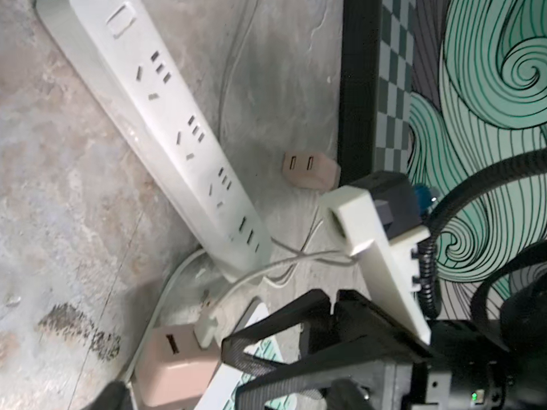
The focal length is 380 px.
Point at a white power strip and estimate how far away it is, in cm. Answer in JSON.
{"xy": [92, 12], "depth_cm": 17.4}
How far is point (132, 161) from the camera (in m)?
0.228
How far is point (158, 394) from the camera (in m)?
0.223
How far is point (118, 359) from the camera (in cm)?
22.8
